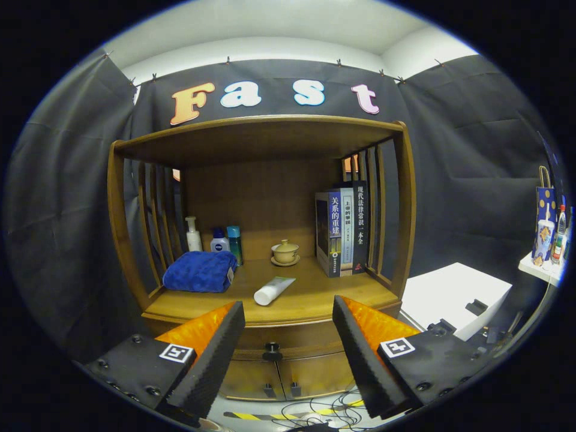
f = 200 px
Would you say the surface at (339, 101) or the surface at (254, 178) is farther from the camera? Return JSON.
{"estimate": "surface at (339, 101)"}
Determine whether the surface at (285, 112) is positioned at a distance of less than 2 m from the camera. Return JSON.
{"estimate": true}
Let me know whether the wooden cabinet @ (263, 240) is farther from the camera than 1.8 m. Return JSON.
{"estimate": false}
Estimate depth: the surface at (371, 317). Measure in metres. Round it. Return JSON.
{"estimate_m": 0.10}
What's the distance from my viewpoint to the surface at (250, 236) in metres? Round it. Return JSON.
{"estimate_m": 0.75}
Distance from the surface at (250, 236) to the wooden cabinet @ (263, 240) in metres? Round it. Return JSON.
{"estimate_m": 0.05}
